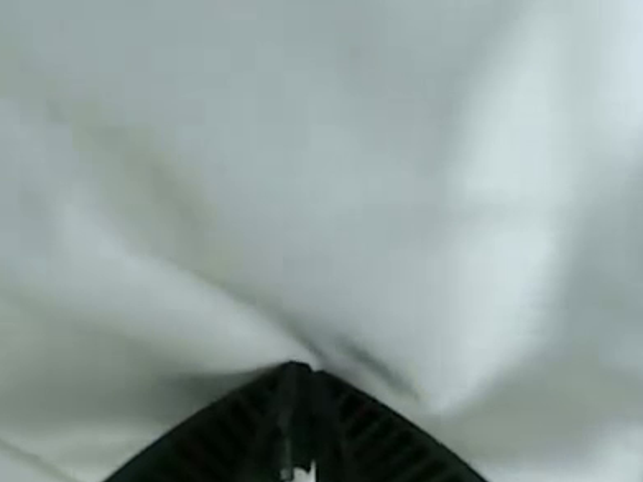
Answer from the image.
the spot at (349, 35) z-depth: 11.2 cm
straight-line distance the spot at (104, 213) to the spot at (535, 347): 7.6 cm
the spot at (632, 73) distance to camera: 11.5 cm
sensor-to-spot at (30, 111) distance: 11.3 cm
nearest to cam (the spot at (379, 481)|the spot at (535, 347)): the spot at (379, 481)
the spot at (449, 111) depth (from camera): 11.6 cm
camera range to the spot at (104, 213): 11.8 cm
